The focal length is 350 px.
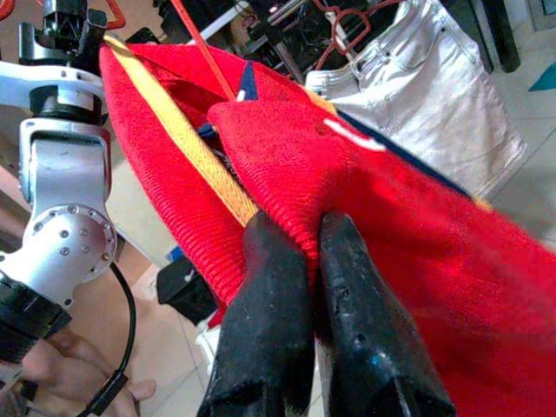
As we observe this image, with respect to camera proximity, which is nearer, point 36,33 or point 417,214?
point 417,214

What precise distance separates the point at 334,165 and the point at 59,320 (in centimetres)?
24.3

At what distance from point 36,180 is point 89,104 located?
0.08m

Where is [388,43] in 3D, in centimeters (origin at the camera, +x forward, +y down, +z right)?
(68.7, -32.6, 22.7)

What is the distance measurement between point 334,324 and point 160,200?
71mm

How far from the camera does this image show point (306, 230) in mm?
77

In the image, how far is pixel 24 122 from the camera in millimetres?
256

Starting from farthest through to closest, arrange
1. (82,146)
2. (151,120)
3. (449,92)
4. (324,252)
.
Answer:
(449,92)
(82,146)
(151,120)
(324,252)

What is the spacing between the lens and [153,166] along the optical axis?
4.82 inches

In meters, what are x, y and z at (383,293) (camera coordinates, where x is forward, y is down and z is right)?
(0.064, 0.016, 0.020)

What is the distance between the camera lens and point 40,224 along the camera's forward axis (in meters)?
0.24

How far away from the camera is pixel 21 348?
0.758ft

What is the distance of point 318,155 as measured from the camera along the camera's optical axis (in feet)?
0.34

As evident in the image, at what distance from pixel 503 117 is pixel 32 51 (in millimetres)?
809

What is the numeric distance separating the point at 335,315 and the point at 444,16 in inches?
31.97

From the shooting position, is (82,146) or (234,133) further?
(82,146)

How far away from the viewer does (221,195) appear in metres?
0.10

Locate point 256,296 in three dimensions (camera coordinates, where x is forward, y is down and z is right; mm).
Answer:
(62, 16, -3)

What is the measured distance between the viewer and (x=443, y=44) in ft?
2.28

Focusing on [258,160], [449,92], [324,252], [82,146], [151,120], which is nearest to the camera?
[324,252]

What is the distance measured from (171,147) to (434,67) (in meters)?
0.73

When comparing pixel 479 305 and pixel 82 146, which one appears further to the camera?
pixel 82 146

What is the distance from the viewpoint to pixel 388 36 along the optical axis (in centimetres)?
68.5
